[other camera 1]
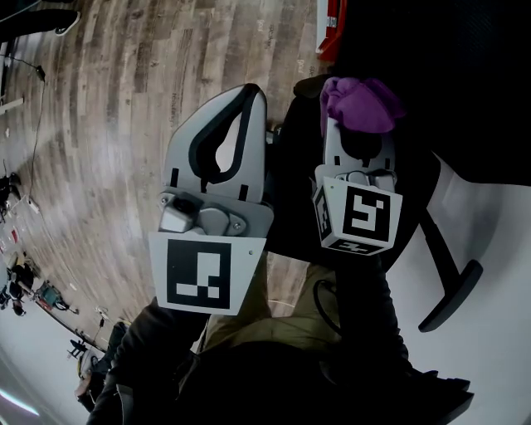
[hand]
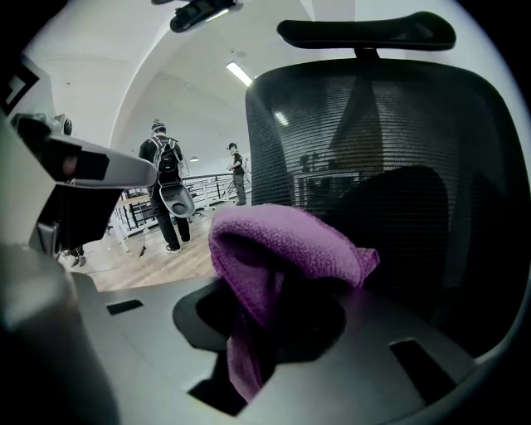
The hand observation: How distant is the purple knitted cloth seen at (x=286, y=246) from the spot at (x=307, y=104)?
~15.9 cm
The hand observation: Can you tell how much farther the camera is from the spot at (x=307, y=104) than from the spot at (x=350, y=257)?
~4.8 cm
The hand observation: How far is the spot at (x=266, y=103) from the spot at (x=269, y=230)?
~17.7 cm
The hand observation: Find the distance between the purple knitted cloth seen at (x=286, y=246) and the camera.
~7.3 cm
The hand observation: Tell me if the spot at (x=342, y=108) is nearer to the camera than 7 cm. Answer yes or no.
no
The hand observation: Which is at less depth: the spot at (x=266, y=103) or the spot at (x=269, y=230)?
the spot at (x=269, y=230)
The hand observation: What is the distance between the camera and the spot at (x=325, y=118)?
~10.9 cm
